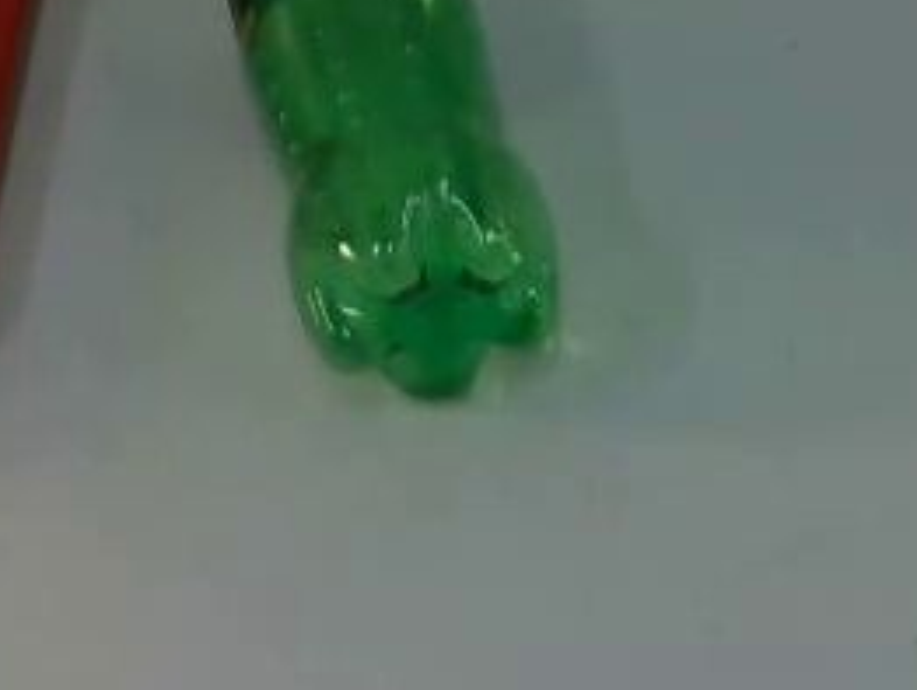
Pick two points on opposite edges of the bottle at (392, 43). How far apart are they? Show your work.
Real span ≈ 5.6 cm
Edges: (254, 78), (479, 22)
Apparent span = √((479 − 254)² + (78 − 22)²) = 232 px
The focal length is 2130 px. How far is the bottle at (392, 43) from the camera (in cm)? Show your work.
Distance from the camera = focal length × real span ÷ apparent span = 2130 × 5.6 ÷ 232 = 51.4 cm
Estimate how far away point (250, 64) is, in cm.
52.9
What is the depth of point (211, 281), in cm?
53.0
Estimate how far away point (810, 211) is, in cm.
54.4
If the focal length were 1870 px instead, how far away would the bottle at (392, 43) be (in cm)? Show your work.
Distance from the camera = focal length × real span ÷ apparent span = 1870 × 5.6 ÷ 232 = 45.1 cm
